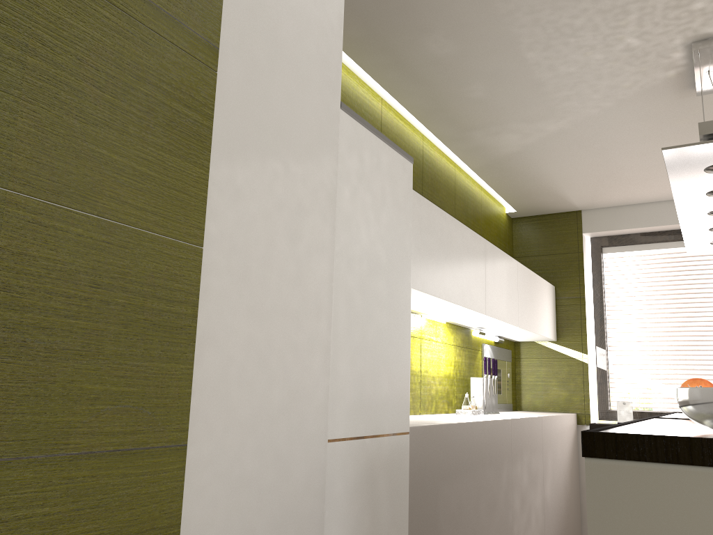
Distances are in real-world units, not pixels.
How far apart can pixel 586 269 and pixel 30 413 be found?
4.61 metres

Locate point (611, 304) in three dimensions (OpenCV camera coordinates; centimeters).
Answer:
(202, 29, 488)

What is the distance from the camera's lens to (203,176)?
53.5 inches

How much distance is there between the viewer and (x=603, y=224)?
4829mm

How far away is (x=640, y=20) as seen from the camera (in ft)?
7.98

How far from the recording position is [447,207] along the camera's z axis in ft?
12.9

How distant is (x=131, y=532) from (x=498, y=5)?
2.16 metres

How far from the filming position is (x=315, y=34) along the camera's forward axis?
181 centimetres

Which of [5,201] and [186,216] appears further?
[186,216]

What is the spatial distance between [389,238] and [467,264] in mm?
1151

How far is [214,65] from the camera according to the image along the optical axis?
1.42 m

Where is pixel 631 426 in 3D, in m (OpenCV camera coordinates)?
(0.75, 0.44, 1.70)

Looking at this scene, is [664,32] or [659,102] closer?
[664,32]

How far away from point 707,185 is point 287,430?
179 centimetres

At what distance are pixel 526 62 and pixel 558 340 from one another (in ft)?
8.79

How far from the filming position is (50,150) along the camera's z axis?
3.43ft

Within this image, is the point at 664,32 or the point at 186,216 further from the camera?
the point at 664,32

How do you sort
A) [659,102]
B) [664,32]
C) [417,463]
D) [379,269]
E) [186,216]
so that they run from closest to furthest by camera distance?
1. [186,216]
2. [379,269]
3. [417,463]
4. [664,32]
5. [659,102]

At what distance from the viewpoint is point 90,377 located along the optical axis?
1.08m

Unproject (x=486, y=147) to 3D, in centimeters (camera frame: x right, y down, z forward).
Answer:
(78, -72, 373)

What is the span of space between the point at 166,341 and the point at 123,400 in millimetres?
146

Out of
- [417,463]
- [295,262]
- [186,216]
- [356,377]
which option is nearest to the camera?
[186,216]

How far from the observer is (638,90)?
2982 mm
